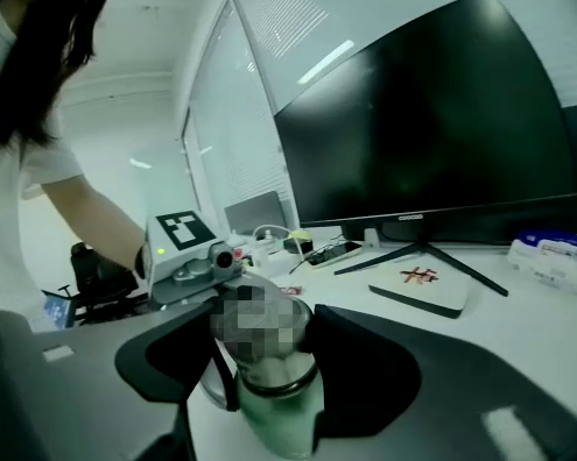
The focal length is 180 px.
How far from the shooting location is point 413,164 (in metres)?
0.270

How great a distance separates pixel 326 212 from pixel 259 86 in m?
0.721

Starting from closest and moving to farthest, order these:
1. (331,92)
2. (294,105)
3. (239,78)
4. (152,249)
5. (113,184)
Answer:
1. (152,249)
2. (331,92)
3. (294,105)
4. (239,78)
5. (113,184)

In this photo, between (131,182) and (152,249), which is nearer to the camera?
(152,249)

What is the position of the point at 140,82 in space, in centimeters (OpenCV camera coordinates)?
(-233.5, -241.9, 165.8)

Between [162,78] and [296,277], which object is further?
[162,78]

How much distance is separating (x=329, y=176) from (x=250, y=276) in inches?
12.51

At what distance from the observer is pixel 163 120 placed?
206.2 cm

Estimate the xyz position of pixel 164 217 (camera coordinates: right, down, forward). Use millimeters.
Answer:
(-128, -13, 156)

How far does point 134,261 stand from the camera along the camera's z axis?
0.183 m

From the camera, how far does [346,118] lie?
33.0 cm

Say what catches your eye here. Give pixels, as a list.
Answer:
- bottle [278,424]

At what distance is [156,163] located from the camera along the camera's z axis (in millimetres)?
2065

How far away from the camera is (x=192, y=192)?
2.383 metres

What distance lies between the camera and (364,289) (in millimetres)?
315

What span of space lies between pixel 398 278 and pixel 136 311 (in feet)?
8.788

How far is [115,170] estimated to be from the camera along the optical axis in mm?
1728

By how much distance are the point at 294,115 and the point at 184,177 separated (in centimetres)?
251.5
